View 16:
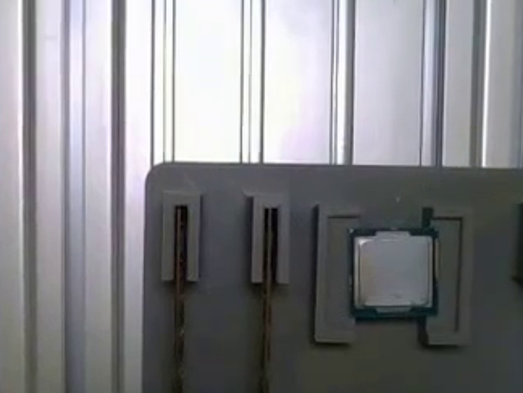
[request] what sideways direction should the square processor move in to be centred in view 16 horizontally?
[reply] Left
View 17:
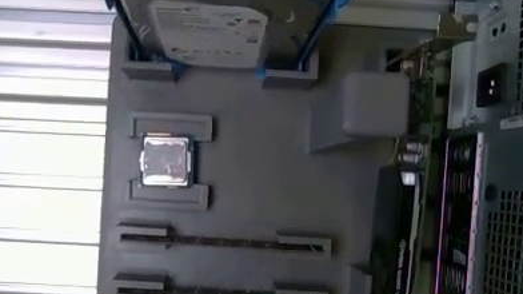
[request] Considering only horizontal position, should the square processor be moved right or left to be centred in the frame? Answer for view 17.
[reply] Right
